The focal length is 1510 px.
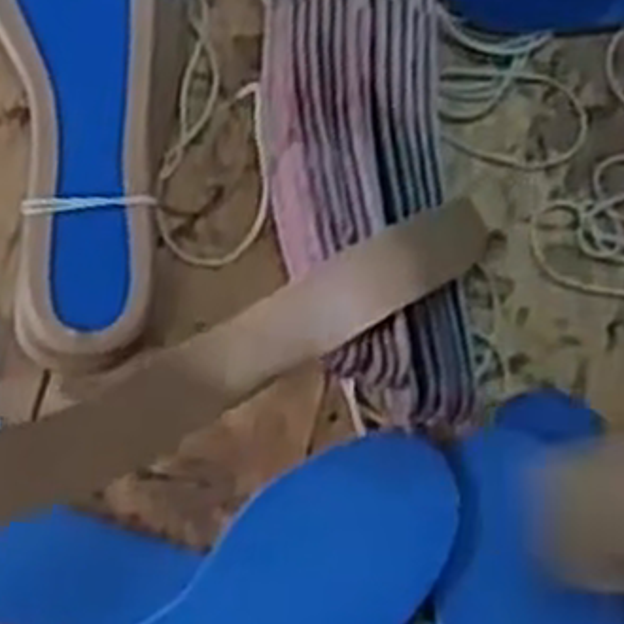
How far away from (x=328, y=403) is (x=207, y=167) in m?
0.115

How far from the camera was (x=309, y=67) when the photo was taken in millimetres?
599

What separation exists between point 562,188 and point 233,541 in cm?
21.1

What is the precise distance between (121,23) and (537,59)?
18.8 centimetres

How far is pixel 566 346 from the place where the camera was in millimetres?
665

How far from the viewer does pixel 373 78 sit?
1.960ft

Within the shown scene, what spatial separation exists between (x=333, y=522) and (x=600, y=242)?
6.67 inches

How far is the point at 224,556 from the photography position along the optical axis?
63.1cm

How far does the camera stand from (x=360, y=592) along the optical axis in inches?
24.77

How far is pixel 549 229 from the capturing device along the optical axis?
672mm

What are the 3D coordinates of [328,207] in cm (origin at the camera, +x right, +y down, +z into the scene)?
(0.6, -4.0, 57.3)

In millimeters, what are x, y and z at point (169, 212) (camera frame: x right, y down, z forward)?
(-62, -43, 656)

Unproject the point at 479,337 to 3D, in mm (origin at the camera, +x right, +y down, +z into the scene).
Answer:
(71, 10, 660)

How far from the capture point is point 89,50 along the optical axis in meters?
0.637

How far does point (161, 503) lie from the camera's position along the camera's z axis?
2.099ft

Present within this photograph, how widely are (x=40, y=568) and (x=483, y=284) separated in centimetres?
22.2

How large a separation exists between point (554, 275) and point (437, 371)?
0.103 m

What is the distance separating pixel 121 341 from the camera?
0.626 meters
